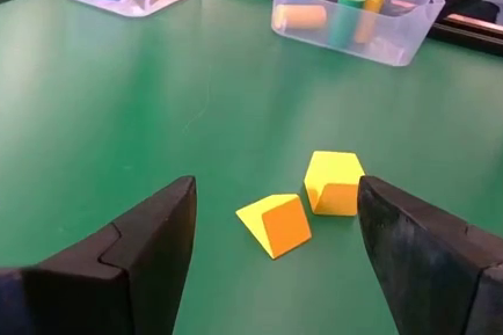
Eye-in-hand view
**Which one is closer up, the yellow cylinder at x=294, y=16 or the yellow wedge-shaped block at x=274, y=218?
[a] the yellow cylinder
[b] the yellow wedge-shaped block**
b

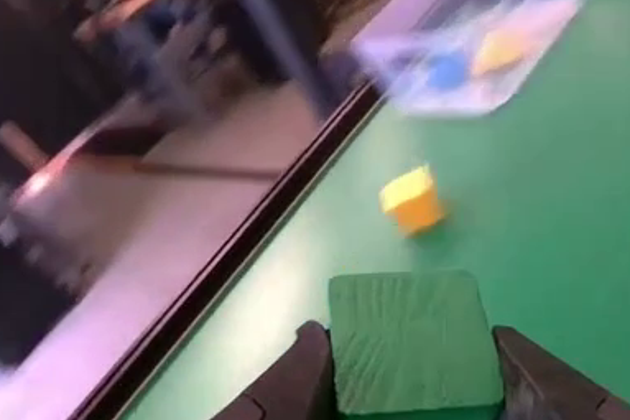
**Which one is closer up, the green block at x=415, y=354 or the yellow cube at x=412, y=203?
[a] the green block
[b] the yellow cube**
a

